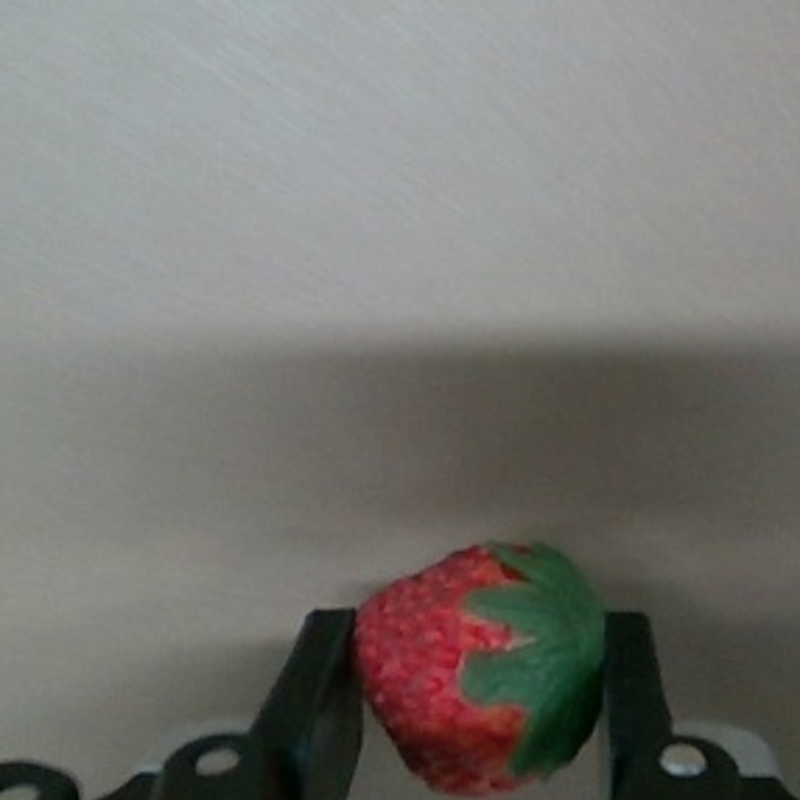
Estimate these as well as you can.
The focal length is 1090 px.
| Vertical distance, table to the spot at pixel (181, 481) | 0 in |
